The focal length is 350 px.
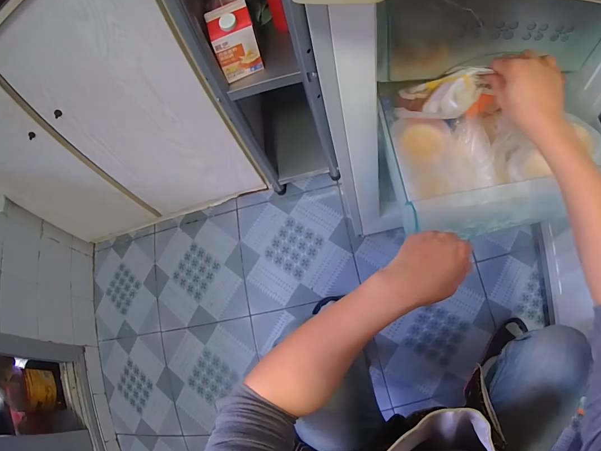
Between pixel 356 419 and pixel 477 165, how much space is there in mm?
385

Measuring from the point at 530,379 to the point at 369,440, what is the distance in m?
0.23

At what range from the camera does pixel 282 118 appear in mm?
939

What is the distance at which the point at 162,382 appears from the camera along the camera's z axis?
0.85 meters

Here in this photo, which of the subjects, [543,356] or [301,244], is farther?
[301,244]

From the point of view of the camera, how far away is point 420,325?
29.99 inches

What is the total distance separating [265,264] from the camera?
35.25 inches

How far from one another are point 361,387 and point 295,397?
13.1cm

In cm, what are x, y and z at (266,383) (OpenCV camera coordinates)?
(-4.3, 15.9, 32.9)

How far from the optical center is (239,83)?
57.9 cm

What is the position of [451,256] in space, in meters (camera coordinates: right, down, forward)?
(0.154, 0.032, 0.329)

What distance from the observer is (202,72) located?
522 mm

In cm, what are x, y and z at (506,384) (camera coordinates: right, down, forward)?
(26.3, 22.1, 36.8)

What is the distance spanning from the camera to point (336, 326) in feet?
1.07

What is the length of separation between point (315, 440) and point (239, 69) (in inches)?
22.62

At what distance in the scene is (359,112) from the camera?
1.383 ft

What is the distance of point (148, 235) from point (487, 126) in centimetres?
95.4

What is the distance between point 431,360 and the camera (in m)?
0.72

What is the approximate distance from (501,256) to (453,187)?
43.9 cm
